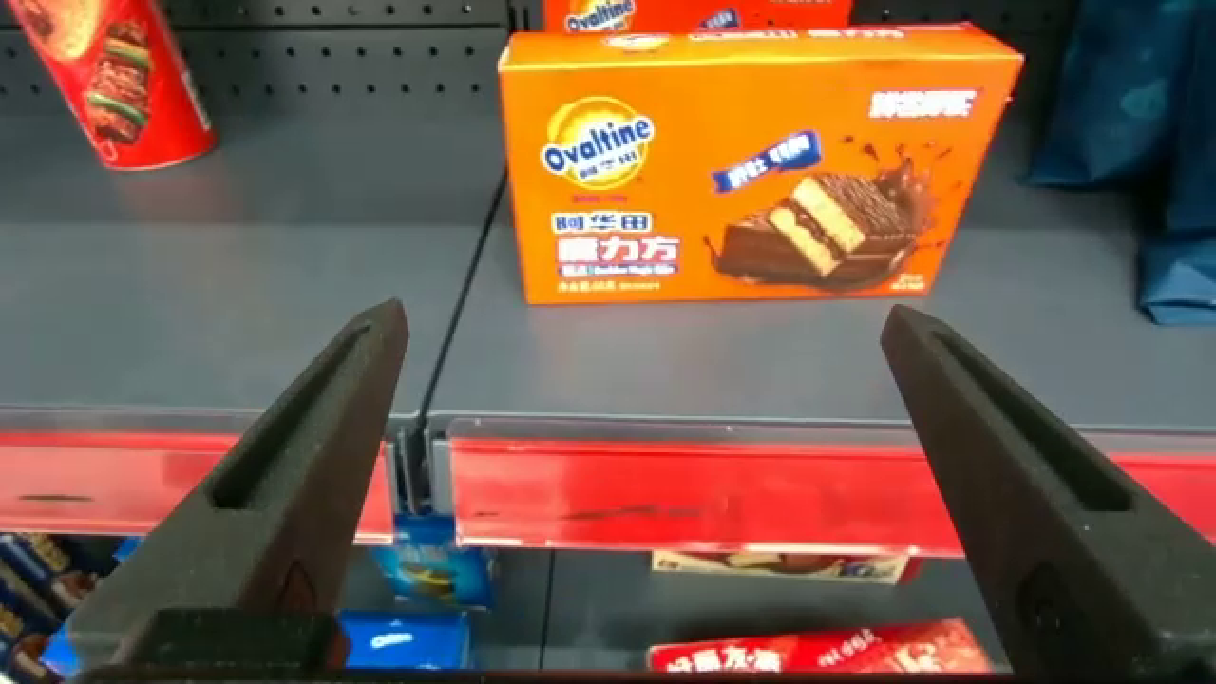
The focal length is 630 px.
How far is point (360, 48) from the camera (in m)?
0.430
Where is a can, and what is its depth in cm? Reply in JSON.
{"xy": [124, 76], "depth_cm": 35.2}
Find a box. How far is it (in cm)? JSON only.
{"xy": [749, 162], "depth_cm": 23.1}
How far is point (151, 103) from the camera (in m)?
0.365
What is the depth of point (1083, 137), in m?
0.329
